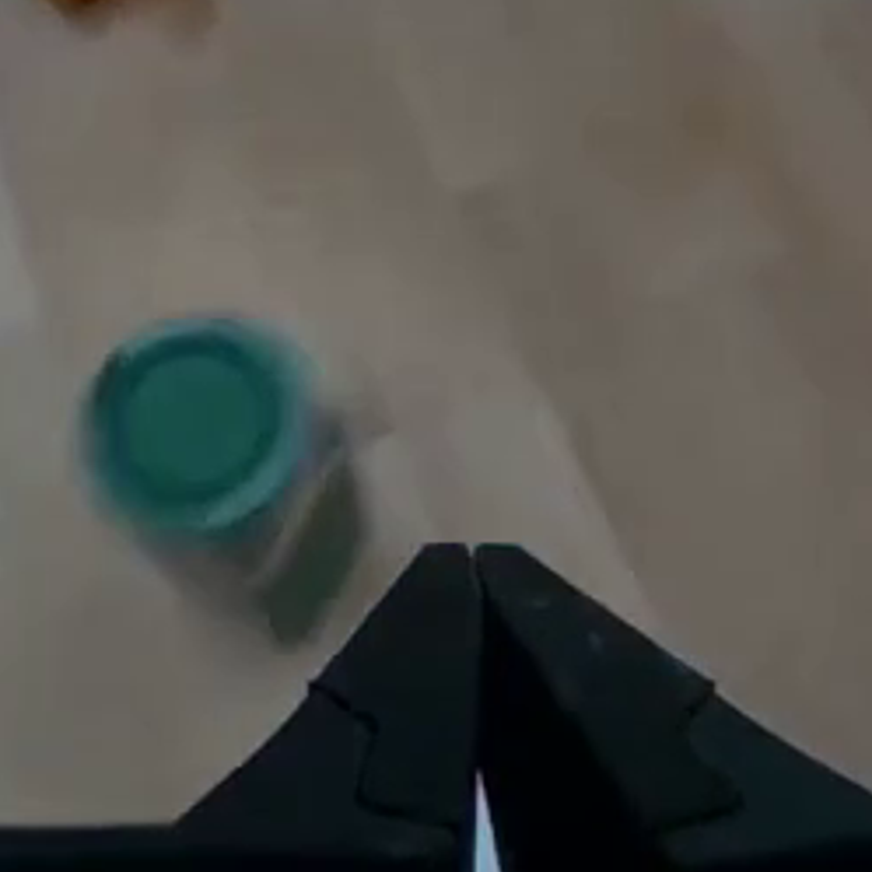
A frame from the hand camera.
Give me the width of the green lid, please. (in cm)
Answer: 4.2
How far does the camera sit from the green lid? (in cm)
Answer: 21.1
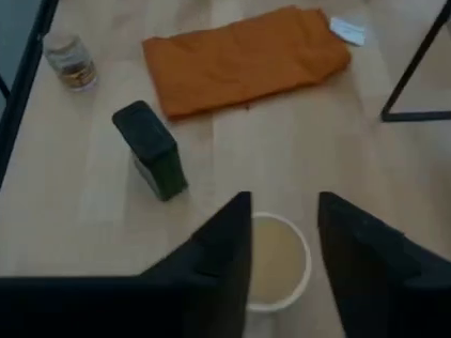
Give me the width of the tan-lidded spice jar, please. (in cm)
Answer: 3.8
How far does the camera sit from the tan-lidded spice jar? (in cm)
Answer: 34.9
